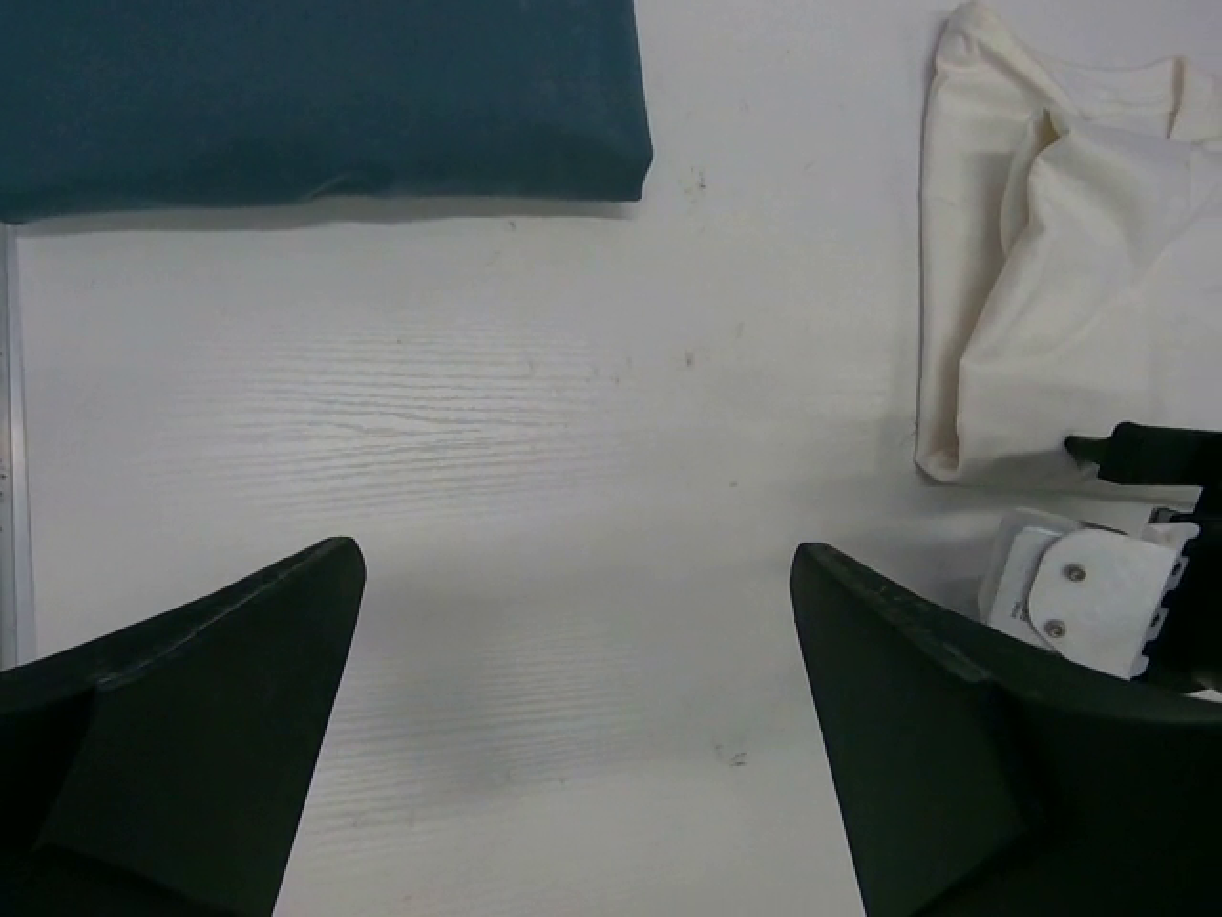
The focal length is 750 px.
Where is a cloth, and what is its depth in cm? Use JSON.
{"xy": [1072, 199], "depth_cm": 35.2}
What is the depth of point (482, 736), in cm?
32.3
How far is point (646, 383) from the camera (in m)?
0.35
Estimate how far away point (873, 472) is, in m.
0.38
